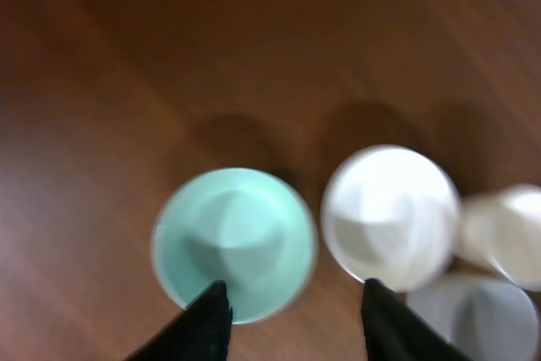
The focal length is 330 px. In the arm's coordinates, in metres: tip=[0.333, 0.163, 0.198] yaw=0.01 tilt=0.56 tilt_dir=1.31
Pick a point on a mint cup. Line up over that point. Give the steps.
Mint cup: at (234, 235)
Spot straight below the gripper: (261, 234)
Gap right in the image ≈ -0.023 m
Gap up in the image ≈ -0.001 m
Image right, in the arm's axes = (cos(yaw), sin(yaw)) = (cos(0.01), sin(0.01)) = (1.000, 0.010)
Image up, in the arm's axes = (-sin(yaw), cos(yaw)) = (-0.010, 1.000)
Move = gap right × image right + gap up × image up = -0.023 × (1.000, 0.010) + (-0.001) × (-0.010, 1.000) = (-0.023, -0.001) m
Goal = tip + move = (0.333, 0.163) + (-0.023, -0.001) = (0.310, 0.162) m
Length of the move = √((-0.023)² + (-0.001)²) = 0.023 m
Lined up before the move (within 0.02 m)? 0.023 ≥ 0.02, so no
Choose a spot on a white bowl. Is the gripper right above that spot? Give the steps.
White bowl: at (391, 199)
Spot straight below the gripper: (261, 234)
Gap right in the image ≈ 0.128 m
Gap up in the image ≈ 0.034 m
Image right, in the arm's axes = (cos(yaw), sin(yaw)) = (cos(0.01), sin(0.01)) = (1.000, 0.010)
Image up, in the arm's axes = (-sin(yaw), cos(yaw)) = (-0.010, 1.000)
Move = gap right × image right + gap up × image up = 0.128 × (1.000, 0.010) + 0.034 × (-0.010, 1.000) = (0.128, 0.035) m
Goal = tip + move = (0.333, 0.163) + (0.128, 0.035) = (0.461, 0.198) m
Length of the move = √(0.128² + 0.035²) = 0.133 m
Lined up (within 0.02 m)? 0.133 ≥ 0.02, so no
